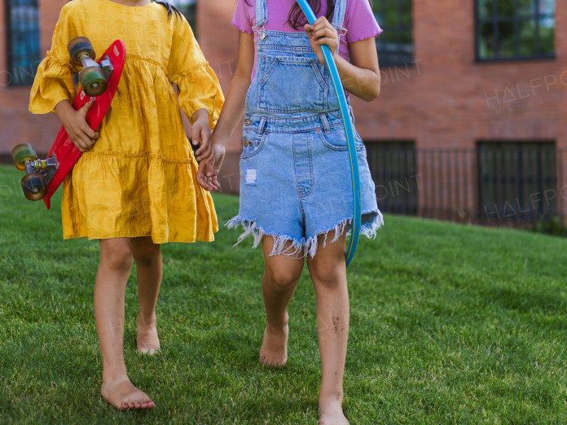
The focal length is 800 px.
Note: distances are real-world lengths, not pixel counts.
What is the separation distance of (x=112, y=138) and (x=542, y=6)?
10899 millimetres

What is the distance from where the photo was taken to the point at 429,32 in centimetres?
1331

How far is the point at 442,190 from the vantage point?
1326cm

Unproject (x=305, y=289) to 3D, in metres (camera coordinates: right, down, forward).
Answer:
(0.15, 0.50, 5.23)

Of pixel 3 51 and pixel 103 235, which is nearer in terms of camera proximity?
pixel 103 235

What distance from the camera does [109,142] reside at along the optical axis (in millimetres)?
3111

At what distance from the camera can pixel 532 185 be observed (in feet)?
41.4

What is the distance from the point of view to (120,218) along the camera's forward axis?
3.07 meters

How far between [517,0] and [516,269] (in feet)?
25.6

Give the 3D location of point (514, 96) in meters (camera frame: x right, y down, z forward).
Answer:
(3.68, -1.85, 12.59)

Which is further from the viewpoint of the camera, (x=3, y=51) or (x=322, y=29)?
(x=3, y=51)

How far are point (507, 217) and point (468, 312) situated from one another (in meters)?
8.30

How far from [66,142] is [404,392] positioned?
5.64 feet

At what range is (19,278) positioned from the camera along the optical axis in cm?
496

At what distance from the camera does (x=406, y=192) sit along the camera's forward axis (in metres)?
13.9

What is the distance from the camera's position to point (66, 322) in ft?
13.7

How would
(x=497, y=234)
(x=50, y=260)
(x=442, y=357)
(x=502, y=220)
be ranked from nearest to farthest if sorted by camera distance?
(x=442, y=357) < (x=50, y=260) < (x=497, y=234) < (x=502, y=220)

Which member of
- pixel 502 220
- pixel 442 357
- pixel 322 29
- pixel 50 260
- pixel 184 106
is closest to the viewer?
pixel 322 29

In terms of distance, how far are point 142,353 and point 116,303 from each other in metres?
0.65

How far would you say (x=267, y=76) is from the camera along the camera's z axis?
9.91ft

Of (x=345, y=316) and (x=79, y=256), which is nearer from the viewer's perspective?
(x=345, y=316)

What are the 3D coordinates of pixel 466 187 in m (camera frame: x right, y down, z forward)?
(2.99, -0.41, 13.04)

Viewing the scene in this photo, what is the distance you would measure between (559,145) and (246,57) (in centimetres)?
1011
